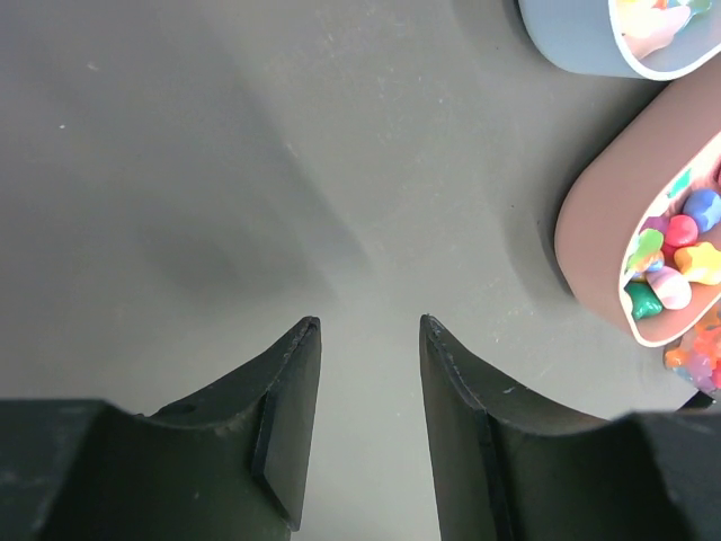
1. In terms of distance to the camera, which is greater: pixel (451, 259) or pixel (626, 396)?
pixel (626, 396)
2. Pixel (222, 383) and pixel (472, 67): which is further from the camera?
pixel (472, 67)
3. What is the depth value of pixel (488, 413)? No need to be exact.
about 7 cm
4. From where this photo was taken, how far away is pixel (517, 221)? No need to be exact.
about 20 cm
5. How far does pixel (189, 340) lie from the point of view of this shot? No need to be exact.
about 15 cm
